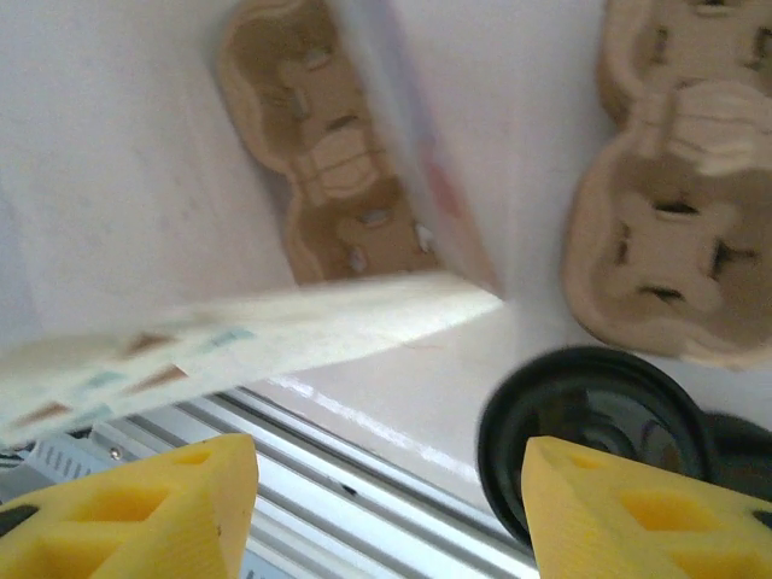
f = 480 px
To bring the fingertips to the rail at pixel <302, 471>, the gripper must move 61 mm to the left, 194 mm down and 172 mm forward.
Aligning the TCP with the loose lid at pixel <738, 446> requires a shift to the right.
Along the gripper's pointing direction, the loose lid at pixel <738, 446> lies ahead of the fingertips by 104 mm.
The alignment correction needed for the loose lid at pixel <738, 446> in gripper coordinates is 172 mm to the right and 100 mm down.
